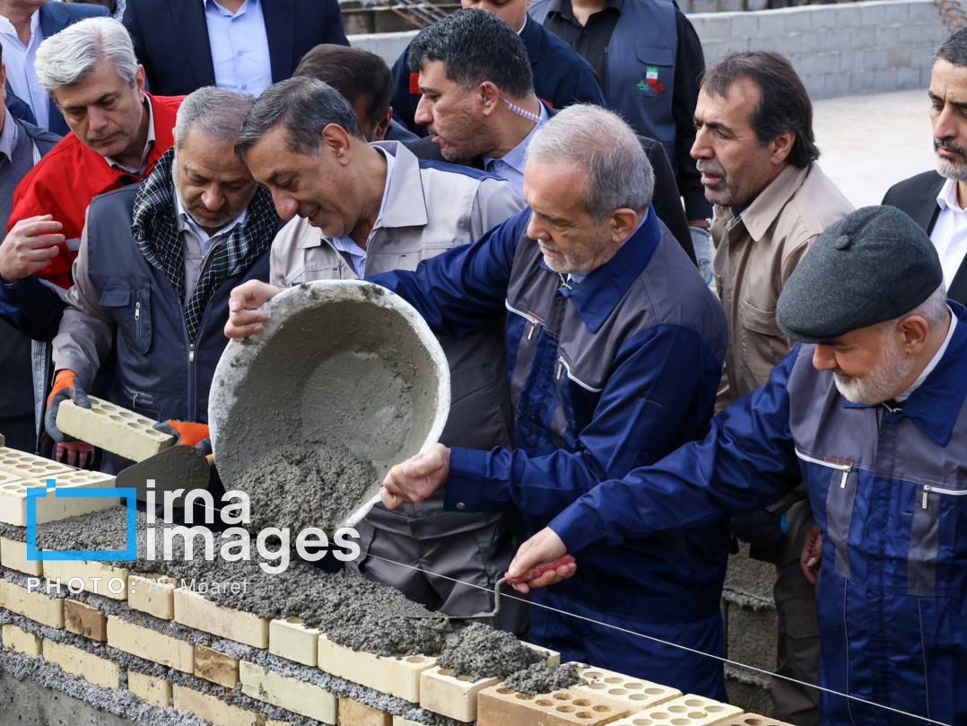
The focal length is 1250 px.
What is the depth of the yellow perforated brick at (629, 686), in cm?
244.7
